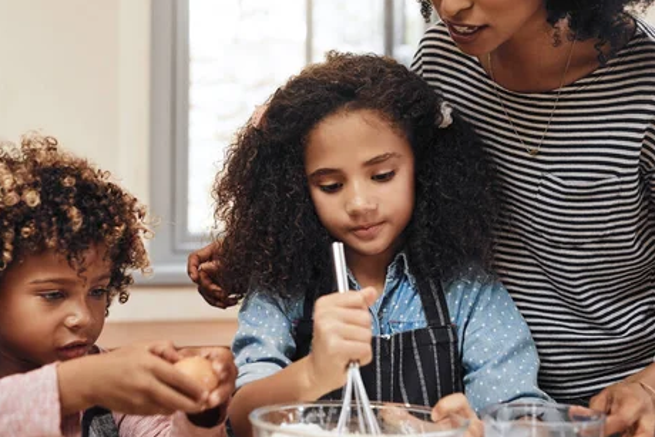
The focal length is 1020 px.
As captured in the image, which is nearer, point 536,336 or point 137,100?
point 536,336

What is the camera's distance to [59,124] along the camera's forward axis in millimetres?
2576

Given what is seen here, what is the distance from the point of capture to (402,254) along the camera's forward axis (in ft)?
5.04

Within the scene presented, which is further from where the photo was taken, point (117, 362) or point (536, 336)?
point (536, 336)

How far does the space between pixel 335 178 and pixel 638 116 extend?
43 centimetres

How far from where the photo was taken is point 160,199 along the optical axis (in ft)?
8.93

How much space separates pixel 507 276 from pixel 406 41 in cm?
160

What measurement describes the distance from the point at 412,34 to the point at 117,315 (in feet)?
3.86

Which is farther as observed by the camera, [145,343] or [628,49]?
[628,49]

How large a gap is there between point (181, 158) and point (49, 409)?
5.86 feet

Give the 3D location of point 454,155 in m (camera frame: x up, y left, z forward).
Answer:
(0.09, -0.19, 1.53)

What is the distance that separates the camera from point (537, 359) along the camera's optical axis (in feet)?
4.87

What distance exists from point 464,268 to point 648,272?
10.6 inches

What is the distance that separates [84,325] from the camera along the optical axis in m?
1.34

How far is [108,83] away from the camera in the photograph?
2607mm

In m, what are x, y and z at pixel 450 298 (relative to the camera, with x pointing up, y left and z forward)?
(-0.12, -0.18, 1.52)

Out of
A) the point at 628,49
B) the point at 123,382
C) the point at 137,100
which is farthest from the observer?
the point at 137,100

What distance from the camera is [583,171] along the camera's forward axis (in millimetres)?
1454

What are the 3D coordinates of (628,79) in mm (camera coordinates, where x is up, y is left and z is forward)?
(194, -419, 1438)

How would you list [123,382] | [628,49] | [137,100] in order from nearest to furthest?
[123,382], [628,49], [137,100]

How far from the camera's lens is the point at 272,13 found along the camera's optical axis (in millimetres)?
2889

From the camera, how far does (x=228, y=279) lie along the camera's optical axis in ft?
5.10

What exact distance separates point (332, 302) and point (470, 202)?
0.46 meters
